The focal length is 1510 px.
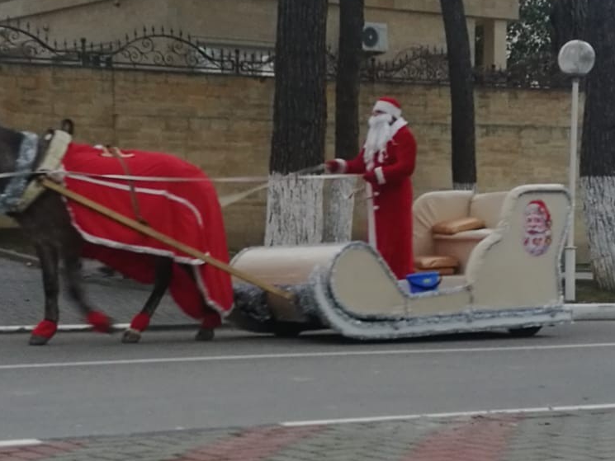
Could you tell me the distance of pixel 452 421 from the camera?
895 centimetres

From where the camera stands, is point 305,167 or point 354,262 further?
point 305,167

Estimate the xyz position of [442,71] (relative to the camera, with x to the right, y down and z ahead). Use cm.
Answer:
(237, -281, 2662)

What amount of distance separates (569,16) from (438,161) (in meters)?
3.68

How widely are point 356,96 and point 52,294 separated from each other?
1116cm

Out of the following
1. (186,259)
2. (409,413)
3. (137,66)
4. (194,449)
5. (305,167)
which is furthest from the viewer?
(137,66)

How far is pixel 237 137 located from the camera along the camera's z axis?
78.5ft

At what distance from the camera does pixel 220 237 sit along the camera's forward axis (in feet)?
45.9

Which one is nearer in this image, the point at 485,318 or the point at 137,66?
the point at 485,318

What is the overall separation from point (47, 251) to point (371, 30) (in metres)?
16.7

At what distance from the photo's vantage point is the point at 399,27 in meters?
30.3

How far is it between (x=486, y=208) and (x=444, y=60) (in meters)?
11.5

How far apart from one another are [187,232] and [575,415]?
5136mm

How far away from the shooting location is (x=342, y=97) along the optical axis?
23676mm

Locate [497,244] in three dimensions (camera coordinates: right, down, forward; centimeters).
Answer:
(186, 14, 1474)

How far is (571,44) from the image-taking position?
1952 centimetres

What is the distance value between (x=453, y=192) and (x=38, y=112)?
27.4 feet

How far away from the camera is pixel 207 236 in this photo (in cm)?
1382

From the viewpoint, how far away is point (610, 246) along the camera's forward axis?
820 inches

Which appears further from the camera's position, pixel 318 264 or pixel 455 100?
pixel 455 100

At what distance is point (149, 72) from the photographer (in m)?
22.9

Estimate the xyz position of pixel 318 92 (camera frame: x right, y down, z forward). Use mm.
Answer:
(129, -1652, 18105)

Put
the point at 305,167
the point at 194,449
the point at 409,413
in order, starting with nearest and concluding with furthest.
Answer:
the point at 194,449, the point at 409,413, the point at 305,167
